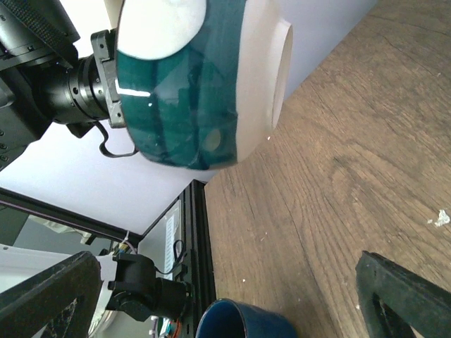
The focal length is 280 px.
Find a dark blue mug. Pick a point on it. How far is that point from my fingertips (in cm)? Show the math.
Where the fingertips would meet: pixel (228, 268), depth ~ 9.5 cm
Dark blue mug: pixel (227, 318), depth ~ 32.8 cm
Forward = object depth - fingertip depth = 32.8 - 9.5 = 23.3 cm
Right of the fingertips ~ 0.3 cm
Down from the fingertips ~ 14.6 cm
Total distance = sqrt(forward**2 + right**2 + down**2) = sqrt(23.3**2 + 0.3**2 + 14.6**2) = 27.5 cm
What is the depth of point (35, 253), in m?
0.392
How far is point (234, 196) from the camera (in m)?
0.536
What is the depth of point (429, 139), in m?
0.287
